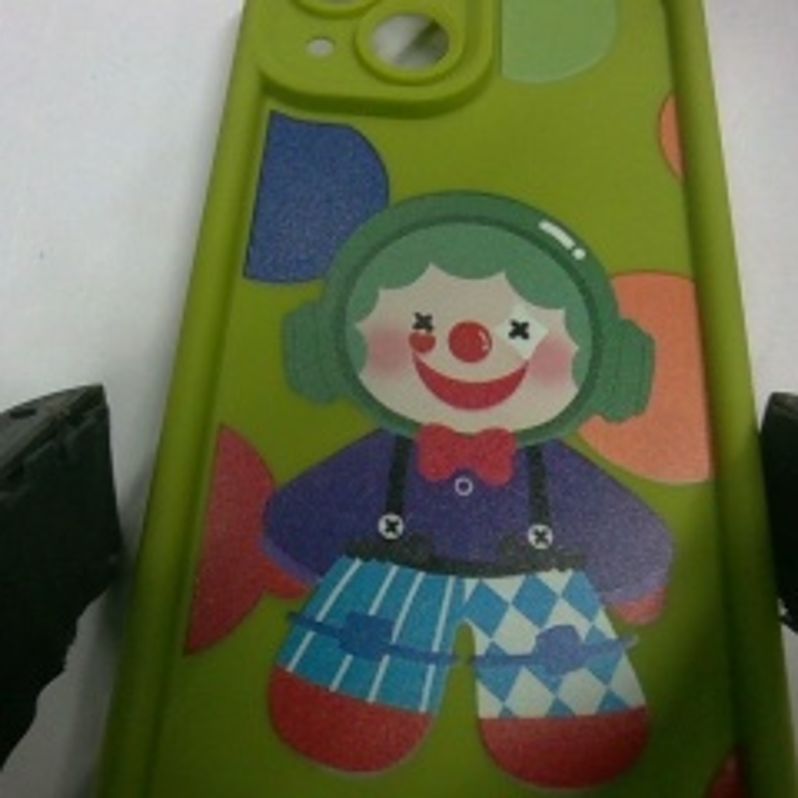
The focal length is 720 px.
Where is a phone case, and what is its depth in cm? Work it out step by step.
Location: (453, 606)
Edges: (171, 399), (749, 399)
Size in the image = 749 - 171 = 578 px
Physical size ≈ 6.8 cm
Depth = focal length × physical size / size in the image = 720 × 6.8 / 578 = 8.5 cm
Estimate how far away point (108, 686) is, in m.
0.09
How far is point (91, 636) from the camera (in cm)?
8.7
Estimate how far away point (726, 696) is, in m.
0.07
